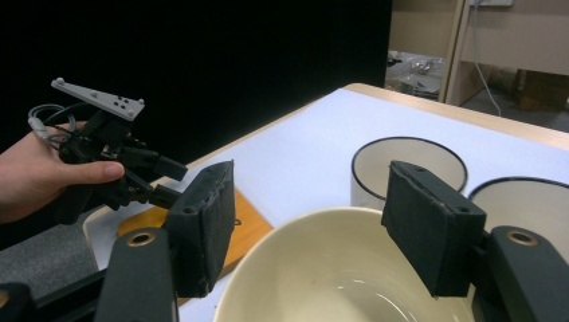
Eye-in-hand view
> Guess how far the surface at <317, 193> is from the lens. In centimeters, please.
36.0 centimeters
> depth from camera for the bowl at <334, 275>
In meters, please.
0.185 meters
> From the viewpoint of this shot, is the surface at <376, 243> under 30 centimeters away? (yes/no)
yes
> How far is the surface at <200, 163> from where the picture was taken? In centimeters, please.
48.0 centimeters
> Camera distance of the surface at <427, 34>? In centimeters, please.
164.7 centimeters
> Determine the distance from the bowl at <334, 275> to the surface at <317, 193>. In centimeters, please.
17.8 centimeters
